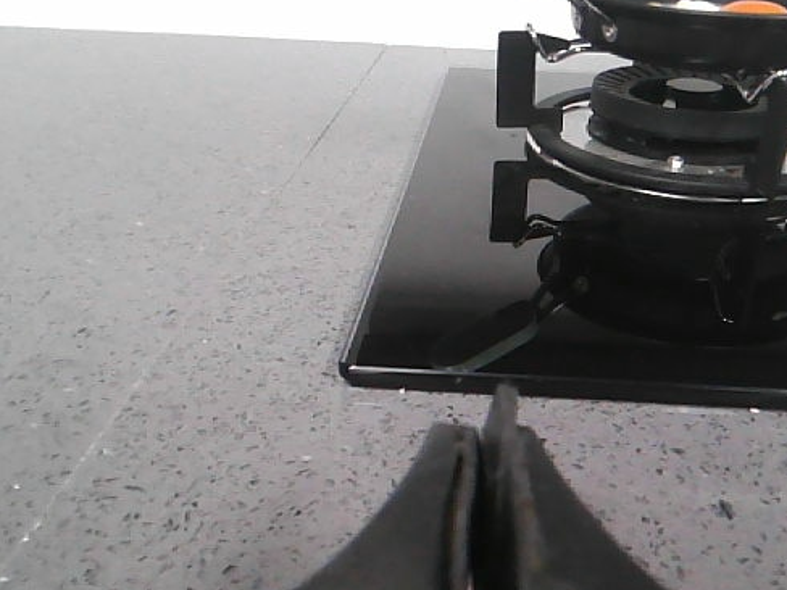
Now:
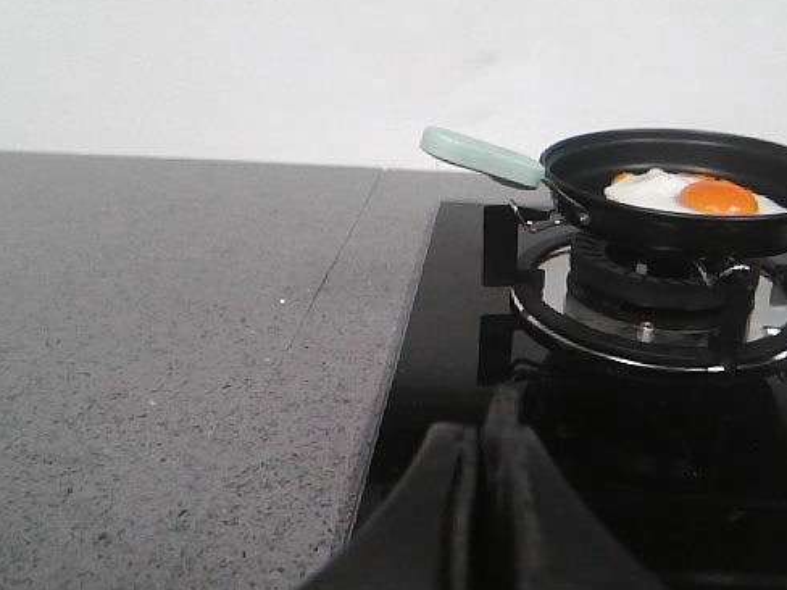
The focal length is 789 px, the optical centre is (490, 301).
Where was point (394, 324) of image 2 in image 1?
[400, 167]
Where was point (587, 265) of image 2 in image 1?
[612, 98]
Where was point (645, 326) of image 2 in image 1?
[674, 160]
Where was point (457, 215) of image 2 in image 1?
[466, 81]
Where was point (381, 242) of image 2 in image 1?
[386, 102]
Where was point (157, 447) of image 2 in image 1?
[143, 260]
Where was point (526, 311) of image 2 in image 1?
[543, 152]
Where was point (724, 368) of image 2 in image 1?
[761, 198]
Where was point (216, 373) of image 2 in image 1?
[209, 201]
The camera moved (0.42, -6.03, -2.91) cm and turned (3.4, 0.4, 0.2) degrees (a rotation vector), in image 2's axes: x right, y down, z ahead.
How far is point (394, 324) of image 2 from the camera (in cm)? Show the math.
Match in image 1: (400, 167)
Lens distortion: small
Without the rotation = (400, 167) rotated by (-3.4, -0.4, -0.2) degrees = (395, 215)
Parallax in y = 215 − 324 = -109 px
Pixels from centre = 215 − 301 = -86 px
Depth = (focal length × move down − pixels from centre × move ahead) ÷ parallax = (789 × (-6.03) − (-86) × (-2.91)) ÷ (-109) = (-4757.67 − 250.26) ÷ (-109) = -5007.93 ÷ (-109) = 45.9 cm
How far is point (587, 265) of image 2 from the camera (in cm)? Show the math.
Match in image 1: (612, 98)
Lens distortion: small
Without the rotation = (612, 98) rotated by (-3.4, -0.4, -0.2) degrees = (604, 147)
Parallax in y = 147 − 265 = -118 px
Pixels from centre = 147 − 301 = -154 px
Depth = (focal length × move down − pixels from centre × move ahead) ÷ parallax = (789 × (-6.03) − (-154) × (-2.91)) ÷ (-118) = (-4757.67 − 448.14) ÷ (-118) = -5205.81 ÷ (-118) = 44.1 cm
